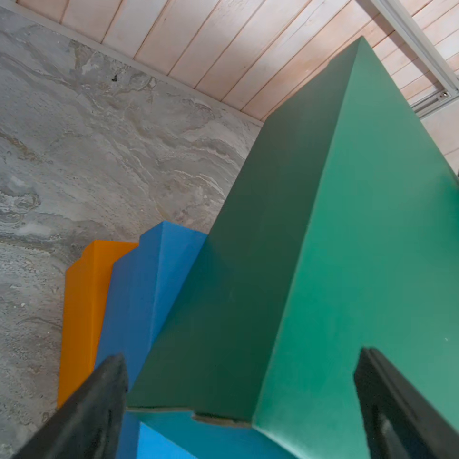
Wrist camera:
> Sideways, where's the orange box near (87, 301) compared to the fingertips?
left: 15.4 cm
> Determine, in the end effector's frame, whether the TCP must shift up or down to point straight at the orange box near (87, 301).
down
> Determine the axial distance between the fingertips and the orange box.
approx. 17.0 cm
